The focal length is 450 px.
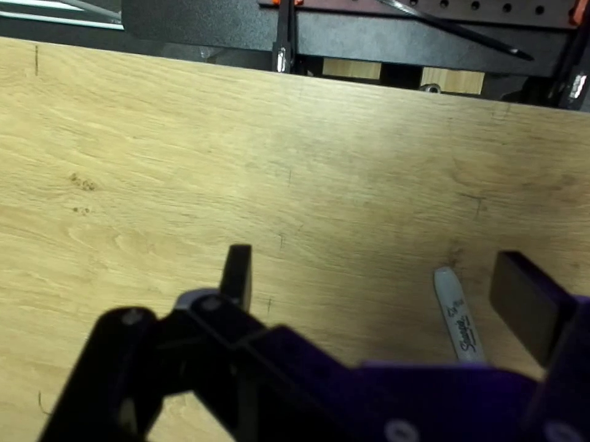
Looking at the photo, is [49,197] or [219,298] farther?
[49,197]

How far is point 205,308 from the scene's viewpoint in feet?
0.37

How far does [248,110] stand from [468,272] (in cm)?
22.0

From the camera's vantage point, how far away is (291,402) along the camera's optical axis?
0.08 metres

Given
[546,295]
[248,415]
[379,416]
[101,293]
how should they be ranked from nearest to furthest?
[379,416]
[248,415]
[546,295]
[101,293]

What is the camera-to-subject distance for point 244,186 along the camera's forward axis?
0.38 metres

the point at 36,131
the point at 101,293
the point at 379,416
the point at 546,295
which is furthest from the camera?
the point at 101,293

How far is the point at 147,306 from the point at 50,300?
0.10m

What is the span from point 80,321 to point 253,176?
23.4 cm

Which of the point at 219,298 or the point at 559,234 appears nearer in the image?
the point at 219,298

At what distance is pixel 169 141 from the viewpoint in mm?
379

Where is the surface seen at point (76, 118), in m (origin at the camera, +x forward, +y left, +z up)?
(0.388, 0.191, 0.090)

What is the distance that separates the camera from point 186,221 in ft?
1.30

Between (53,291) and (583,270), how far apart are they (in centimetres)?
46.8

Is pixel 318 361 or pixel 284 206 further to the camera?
pixel 284 206

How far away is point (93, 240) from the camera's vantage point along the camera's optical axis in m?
0.41

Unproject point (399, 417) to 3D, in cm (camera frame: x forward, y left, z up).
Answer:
(7.2, -1.6, -3.1)

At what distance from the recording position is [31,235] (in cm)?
42.5

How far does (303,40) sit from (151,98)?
149 millimetres

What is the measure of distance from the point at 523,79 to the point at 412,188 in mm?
162

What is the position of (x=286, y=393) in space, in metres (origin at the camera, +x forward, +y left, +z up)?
(0.083, 0.002, -0.032)

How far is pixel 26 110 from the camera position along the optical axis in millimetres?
394

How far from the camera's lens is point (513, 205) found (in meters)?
0.35
